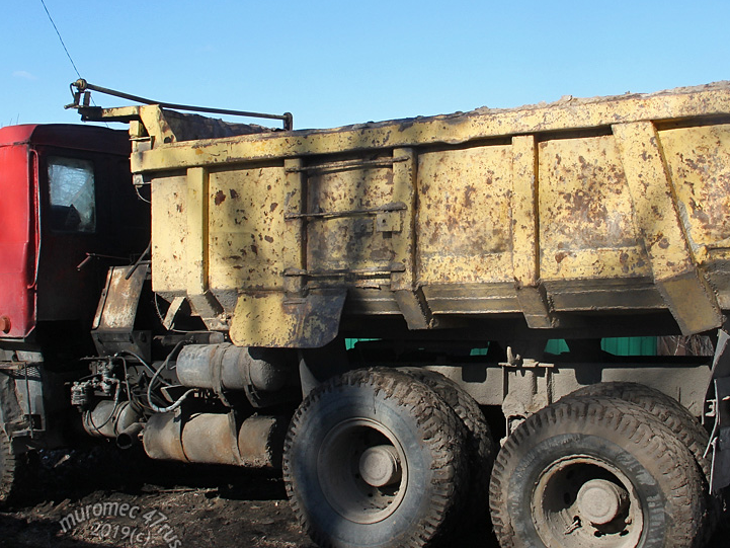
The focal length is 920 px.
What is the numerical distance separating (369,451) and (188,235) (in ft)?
5.84

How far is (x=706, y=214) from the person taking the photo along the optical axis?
4.25 meters

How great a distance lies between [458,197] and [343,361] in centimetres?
141

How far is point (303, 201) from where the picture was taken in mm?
5465

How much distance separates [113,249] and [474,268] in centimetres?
326

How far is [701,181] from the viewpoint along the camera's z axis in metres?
4.26

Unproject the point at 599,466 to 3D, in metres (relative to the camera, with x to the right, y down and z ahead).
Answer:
(1.17, 0.96, 4.54)

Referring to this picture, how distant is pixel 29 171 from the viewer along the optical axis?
261 inches

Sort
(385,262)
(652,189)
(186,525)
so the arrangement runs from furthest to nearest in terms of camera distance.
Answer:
1. (186,525)
2. (385,262)
3. (652,189)

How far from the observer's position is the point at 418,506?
5.07 meters

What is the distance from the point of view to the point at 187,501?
22.3ft

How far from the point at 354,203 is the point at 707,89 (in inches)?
79.6

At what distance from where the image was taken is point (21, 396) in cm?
677

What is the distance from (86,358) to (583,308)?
385 cm

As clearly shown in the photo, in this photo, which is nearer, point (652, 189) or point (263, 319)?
point (652, 189)

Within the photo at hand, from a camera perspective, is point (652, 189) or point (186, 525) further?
point (186, 525)

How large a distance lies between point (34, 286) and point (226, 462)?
188cm

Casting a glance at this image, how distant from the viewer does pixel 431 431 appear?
16.5 ft

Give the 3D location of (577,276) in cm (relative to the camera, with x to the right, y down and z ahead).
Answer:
(108, 1, 461)

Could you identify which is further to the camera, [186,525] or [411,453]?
[186,525]

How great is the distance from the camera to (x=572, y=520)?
471cm

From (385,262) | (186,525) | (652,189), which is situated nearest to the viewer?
(652,189)

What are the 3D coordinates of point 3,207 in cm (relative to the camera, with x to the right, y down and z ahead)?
(-260, -48, 674)
